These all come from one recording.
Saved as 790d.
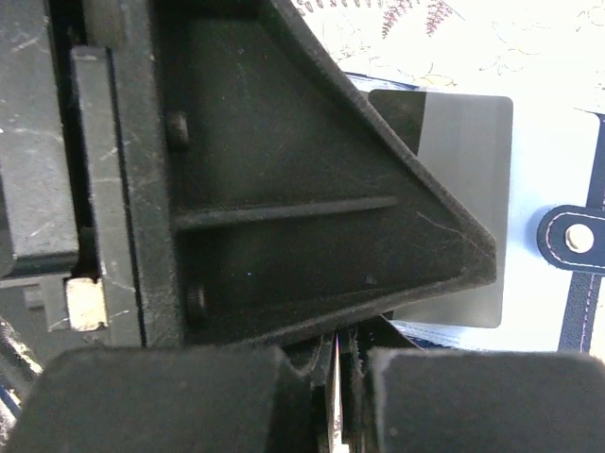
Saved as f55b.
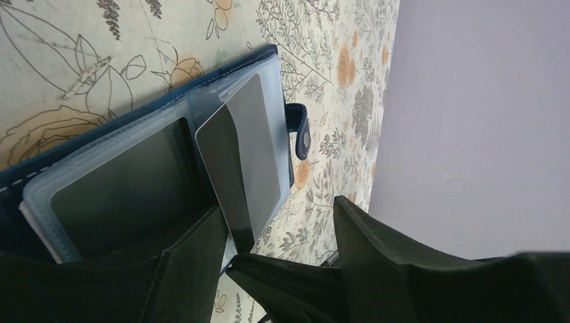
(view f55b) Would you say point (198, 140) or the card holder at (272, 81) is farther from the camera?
The card holder at (272, 81).
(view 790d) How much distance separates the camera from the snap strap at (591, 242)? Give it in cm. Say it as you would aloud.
Fourteen centimetres.
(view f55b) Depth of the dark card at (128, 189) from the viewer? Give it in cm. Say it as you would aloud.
Nine centimetres.
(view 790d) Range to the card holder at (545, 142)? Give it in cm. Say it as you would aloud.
Fifteen centimetres.
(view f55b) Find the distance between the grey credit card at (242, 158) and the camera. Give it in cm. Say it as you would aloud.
Fourteen centimetres.
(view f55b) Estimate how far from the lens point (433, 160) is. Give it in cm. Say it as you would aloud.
Sixty-seven centimetres.
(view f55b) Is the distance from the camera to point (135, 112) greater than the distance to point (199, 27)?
No.
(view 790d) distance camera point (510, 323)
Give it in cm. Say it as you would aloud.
Fifteen centimetres.
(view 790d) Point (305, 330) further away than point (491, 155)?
No.
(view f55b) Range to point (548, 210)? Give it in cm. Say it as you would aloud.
Fifty-eight centimetres.
